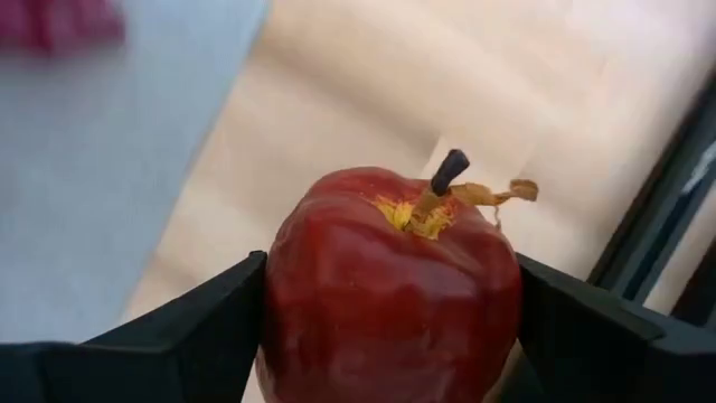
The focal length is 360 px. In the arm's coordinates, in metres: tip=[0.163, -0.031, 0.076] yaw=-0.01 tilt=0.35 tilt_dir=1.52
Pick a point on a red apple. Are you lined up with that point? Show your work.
Red apple: pixel (391, 292)
Spot straight below the gripper: (391, 264)
Offset right in the picture: about -0.004 m
Offset up in the picture: about 0.001 m
Picture right, in the arm's axes = (cos(yaw), sin(yaw)) = (cos(-0.01), sin(-0.01)) = (1.000, -0.010)
Picture up, in the arm's axes = (-sin(yaw), cos(yaw)) = (0.010, 1.000)
Move = offset right * picture right + offset up * picture up = -0.004 * (1.000, -0.010) + 0.001 * (0.010, 1.000) = (-0.004, 0.001) m
Target = tip + move = (0.163, -0.031) + (-0.004, 0.001) = (0.159, -0.030) m
Distance to move = sqrt((-0.004)^2 + 0.001^2) = 0.004 m
Lined up (within 0.02 m)? 0.004 < 0.02, so yes
